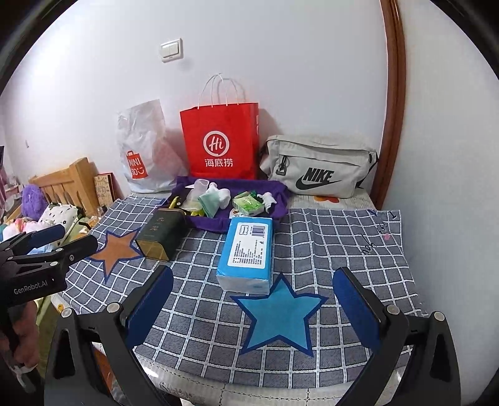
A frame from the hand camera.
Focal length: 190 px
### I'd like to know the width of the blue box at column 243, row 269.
around 8.9 centimeters

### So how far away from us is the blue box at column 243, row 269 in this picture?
around 30.9 centimeters

